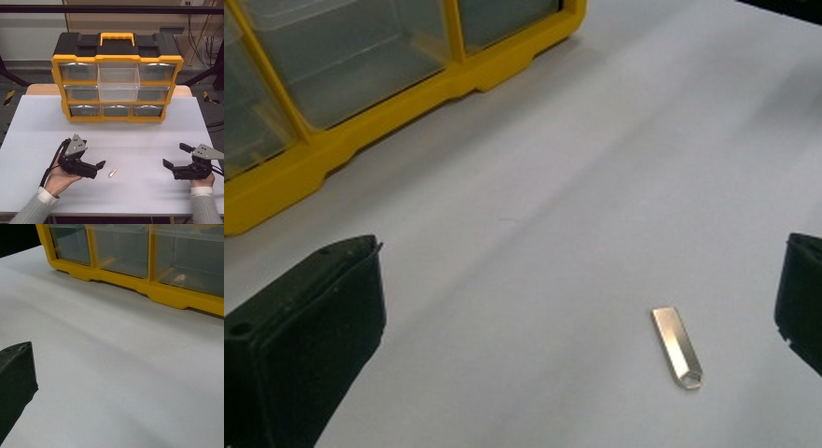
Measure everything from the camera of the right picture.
**Question:** Please report the distance between the lens and the spot at pixel [770, 108]. Reply in plain English.
**Answer:** The spot at pixel [770, 108] lies at roughly 29.8 cm from the camera.

**Question:** What depth does the camera see the strip at [677, 345] at? Reply in plain English.
**Answer:** The estimated depth of the strip at [677, 345] from the camera is 18.3 cm.

**Question:** camera to the spot at pixel [559, 290] distance pls
Reply in plain English.
**Answer:** The depth of the spot at pixel [559, 290] is 20.5 cm.

**Question:** hey which is further back, the spot at pixel [775, 69] or the spot at pixel [617, 376]
Reply in plain English.
**Answer:** Seen from the camera, of the spot at pixel [775, 69] and the spot at pixel [617, 376] the further one is the spot at pixel [775, 69].

**Question:** How much is the distance from the spot at pixel [770, 108] to the strip at [677, 345]? Reply in plain English.
**Answer:** The distance from the spot at pixel [770, 108] to the strip at [677, 345] is 21.7 cm.

